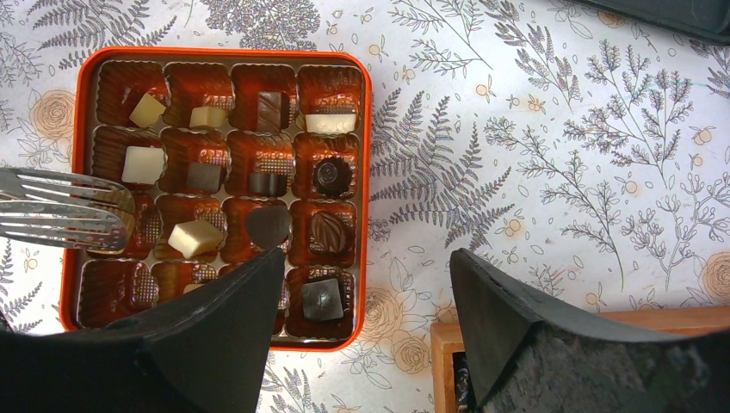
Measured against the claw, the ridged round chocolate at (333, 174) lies left.
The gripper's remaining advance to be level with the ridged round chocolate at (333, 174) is 11 cm.
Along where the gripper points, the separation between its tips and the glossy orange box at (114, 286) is 4 cm.
